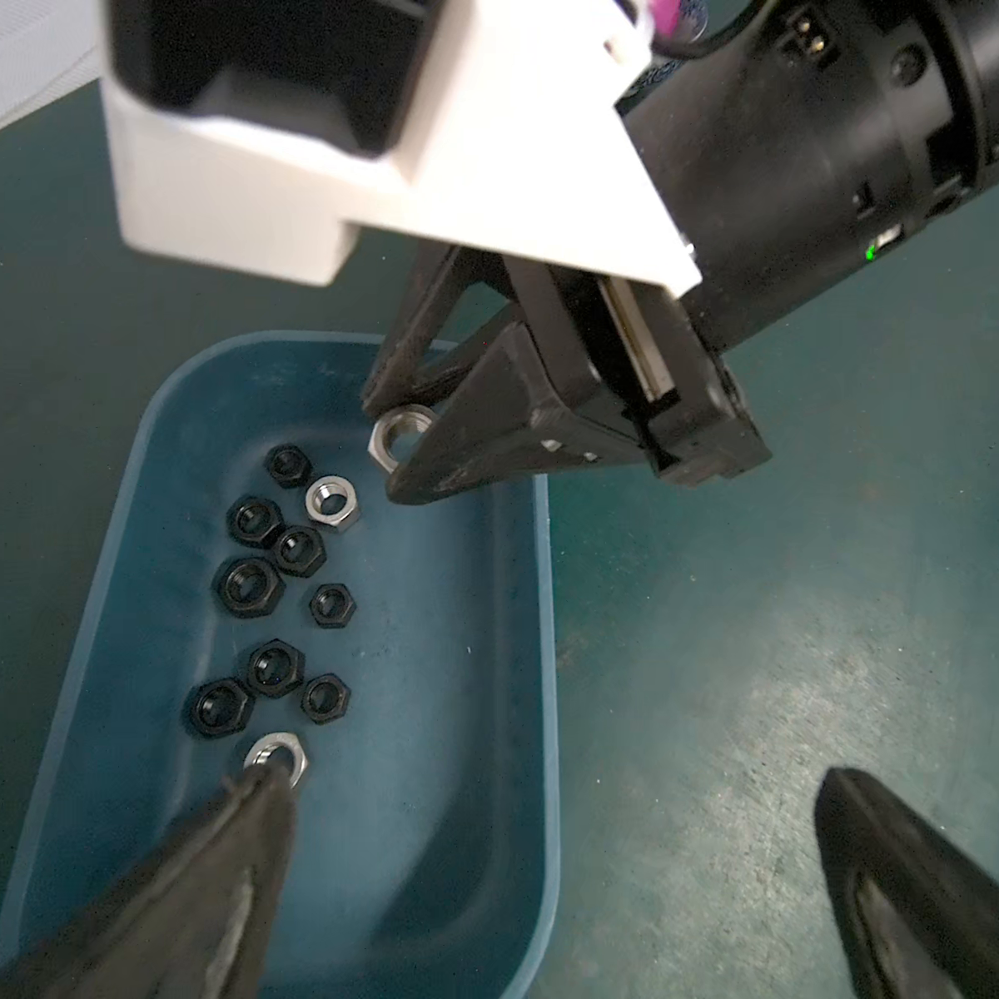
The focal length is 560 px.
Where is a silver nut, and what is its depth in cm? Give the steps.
Pixel: (394, 421)
Edges: (373, 459), (419, 405)
Apparent size = √((419 - 373)² + (459 - 405)²) = 71 px
True size ≈ 2.1 cm
Depth = focal length · true size / apparent size = 560 · 2.1 / 71 = 16.6 cm
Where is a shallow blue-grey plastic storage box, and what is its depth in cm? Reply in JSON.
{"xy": [422, 879], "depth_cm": 22.7}
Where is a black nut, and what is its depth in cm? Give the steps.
Pixel: (250, 588)
Edges: (215, 587), (284, 587)
Apparent size = 284 - 215 = 69 px
True size ≈ 2.9 cm
Depth = focal length · true size / apparent size = 560 · 2.9 / 69 = 23.5 cm
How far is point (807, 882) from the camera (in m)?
0.251
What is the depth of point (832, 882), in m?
0.093
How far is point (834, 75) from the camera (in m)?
0.102
